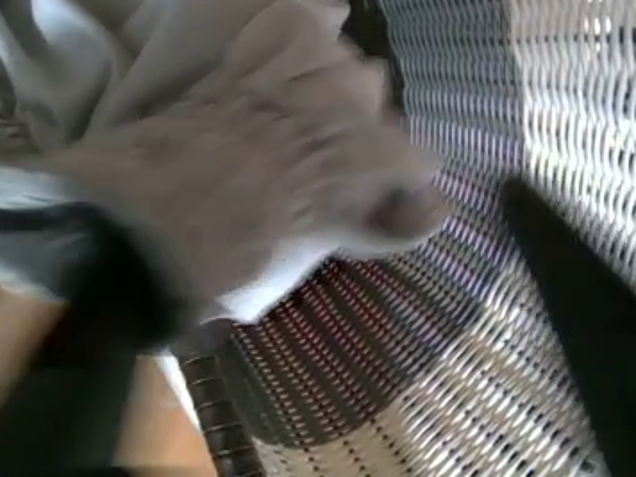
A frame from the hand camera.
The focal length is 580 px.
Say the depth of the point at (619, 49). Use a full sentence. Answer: The point at (619, 49) is at a depth of 33.5 centimeters.
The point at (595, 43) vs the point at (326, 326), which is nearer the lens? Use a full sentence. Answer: Depth-wise, of the point at (595, 43) and the point at (326, 326), the nearer is the point at (595, 43).
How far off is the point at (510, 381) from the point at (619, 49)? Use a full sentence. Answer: distance from the point at (619, 49) to the point at (510, 381) is roughly 26.5 centimeters
